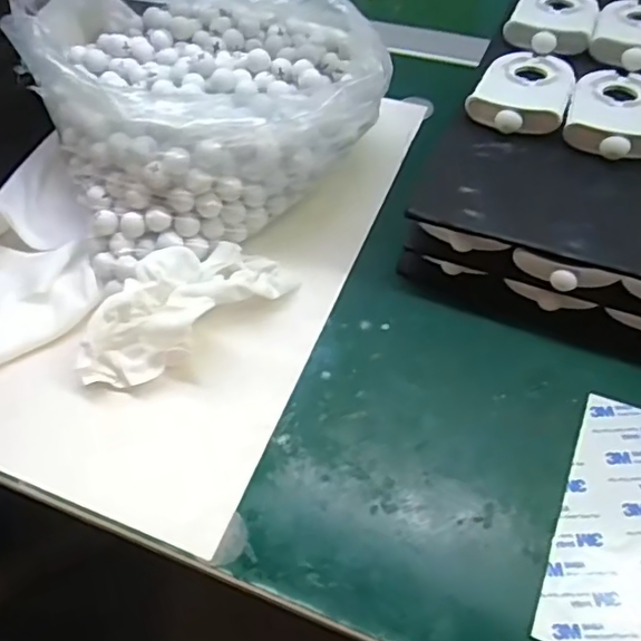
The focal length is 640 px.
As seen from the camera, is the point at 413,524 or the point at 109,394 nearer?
the point at 413,524

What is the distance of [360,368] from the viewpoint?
1.261 feet

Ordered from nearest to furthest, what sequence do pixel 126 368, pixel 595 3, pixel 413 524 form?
1. pixel 413 524
2. pixel 126 368
3. pixel 595 3

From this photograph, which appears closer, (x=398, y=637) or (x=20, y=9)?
(x=398, y=637)

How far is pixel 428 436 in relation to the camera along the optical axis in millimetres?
360

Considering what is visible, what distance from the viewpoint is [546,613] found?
30.0cm

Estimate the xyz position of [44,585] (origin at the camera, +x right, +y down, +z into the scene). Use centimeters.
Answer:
(-44.5, 42.6, 103.8)

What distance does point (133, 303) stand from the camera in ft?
1.24

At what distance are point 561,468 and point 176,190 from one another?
27.7 cm

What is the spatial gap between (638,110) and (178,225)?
302 millimetres

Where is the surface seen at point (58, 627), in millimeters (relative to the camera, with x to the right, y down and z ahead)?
(-419, 490, 1034)

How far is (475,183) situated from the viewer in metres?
0.39

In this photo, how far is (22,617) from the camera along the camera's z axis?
102.8 centimetres

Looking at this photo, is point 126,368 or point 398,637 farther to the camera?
point 126,368

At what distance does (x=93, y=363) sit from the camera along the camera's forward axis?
0.38 metres

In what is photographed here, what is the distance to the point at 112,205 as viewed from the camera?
41.6 centimetres

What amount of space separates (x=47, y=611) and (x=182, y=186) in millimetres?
910

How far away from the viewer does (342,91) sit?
372 millimetres

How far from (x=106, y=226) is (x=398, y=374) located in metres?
0.21

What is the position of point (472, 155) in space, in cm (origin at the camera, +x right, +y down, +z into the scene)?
(9.6, -10.4, 40.3)

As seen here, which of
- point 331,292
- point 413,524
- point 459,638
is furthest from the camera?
point 331,292

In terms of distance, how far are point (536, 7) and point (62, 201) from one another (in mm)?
385

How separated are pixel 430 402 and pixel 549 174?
0.15 metres
